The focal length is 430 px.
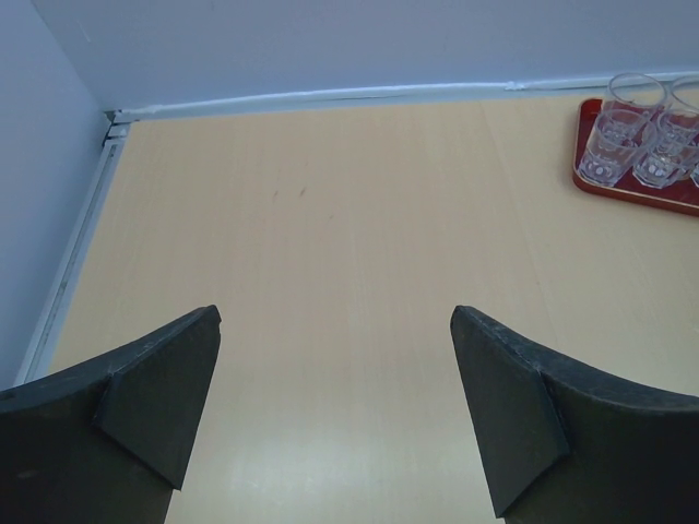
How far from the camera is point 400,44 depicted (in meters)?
0.580

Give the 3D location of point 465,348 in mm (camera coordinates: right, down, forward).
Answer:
(36, 26, 137)

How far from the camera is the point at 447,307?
1.437ft

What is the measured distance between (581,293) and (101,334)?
498 mm

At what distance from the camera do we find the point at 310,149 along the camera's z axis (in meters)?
0.567

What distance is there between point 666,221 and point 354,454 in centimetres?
43.3

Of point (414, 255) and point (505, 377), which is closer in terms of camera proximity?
point (505, 377)

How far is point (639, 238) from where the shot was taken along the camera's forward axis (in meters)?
0.472

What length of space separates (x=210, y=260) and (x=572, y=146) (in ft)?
1.565

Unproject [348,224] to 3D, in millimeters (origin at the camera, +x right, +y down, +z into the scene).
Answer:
(-4, -51, 498)

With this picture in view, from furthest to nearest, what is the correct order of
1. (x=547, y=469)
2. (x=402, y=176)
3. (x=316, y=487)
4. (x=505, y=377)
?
1. (x=402, y=176)
2. (x=316, y=487)
3. (x=505, y=377)
4. (x=547, y=469)

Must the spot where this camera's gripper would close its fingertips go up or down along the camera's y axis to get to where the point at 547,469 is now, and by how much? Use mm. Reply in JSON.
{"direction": "down", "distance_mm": 22}

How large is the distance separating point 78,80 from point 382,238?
0.484 meters

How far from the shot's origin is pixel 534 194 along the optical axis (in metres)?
0.512

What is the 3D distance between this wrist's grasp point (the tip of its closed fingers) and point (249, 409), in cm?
28.0

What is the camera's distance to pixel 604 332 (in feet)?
1.368

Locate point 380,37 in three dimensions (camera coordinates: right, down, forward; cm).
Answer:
(3.8, -31.0, 57.1)

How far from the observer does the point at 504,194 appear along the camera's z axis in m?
0.513

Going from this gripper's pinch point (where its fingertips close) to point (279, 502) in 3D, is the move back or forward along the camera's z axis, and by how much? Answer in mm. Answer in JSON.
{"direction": "forward", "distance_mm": 200}

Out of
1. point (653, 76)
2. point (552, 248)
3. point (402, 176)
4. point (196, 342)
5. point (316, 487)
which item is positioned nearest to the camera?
point (196, 342)

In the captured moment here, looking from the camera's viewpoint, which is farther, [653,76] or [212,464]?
[653,76]

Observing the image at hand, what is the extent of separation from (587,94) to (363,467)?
1.934 ft

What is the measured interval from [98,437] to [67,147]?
60.6 cm

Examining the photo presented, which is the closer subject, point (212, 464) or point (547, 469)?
point (547, 469)

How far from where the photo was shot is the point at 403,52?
59.1 cm

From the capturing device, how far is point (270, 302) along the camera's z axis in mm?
448

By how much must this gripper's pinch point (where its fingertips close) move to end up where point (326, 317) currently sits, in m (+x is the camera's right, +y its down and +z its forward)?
(-0.021, 0.033, 0.287)
